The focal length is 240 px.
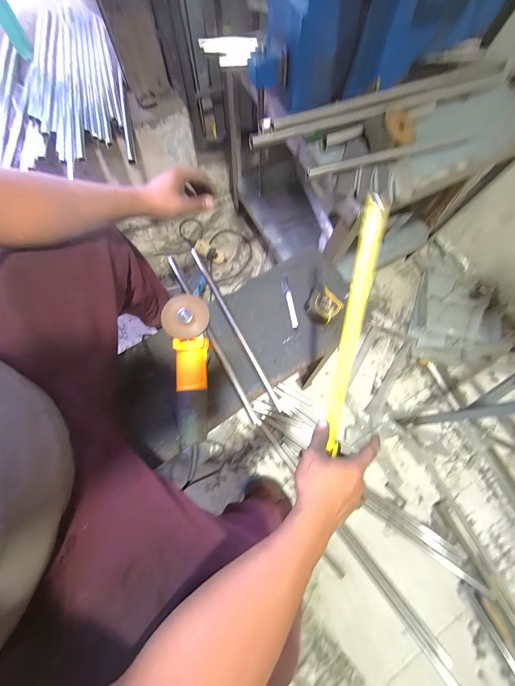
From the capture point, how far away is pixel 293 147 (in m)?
0.556

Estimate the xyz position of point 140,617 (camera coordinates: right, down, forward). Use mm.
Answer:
(-128, 301, 265)

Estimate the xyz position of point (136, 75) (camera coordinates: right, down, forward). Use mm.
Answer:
(-352, -778, 703)

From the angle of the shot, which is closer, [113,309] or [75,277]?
[75,277]

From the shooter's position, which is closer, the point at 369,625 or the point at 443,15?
the point at 443,15

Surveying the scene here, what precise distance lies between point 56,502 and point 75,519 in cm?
7.8

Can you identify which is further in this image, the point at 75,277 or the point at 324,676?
the point at 324,676

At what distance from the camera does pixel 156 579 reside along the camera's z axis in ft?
0.942

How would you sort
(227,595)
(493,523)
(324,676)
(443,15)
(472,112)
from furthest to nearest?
(493,523)
(324,676)
(472,112)
(443,15)
(227,595)

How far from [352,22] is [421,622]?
1.473 metres

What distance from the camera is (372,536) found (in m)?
0.788

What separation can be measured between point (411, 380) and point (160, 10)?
4.556 feet

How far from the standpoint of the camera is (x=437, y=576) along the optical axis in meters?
0.771

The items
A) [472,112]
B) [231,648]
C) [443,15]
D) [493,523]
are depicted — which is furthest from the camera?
[493,523]

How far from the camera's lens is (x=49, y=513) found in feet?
0.839

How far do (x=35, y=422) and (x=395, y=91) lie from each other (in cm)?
85.0

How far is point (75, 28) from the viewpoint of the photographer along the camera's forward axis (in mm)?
1052

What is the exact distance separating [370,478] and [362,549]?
210 millimetres

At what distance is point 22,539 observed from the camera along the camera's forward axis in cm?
22.9

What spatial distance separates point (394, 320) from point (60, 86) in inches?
75.05

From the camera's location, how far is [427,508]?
0.818 meters

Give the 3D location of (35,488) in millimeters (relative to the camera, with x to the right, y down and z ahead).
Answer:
(-230, 150, 250)

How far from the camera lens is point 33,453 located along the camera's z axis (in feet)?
0.864
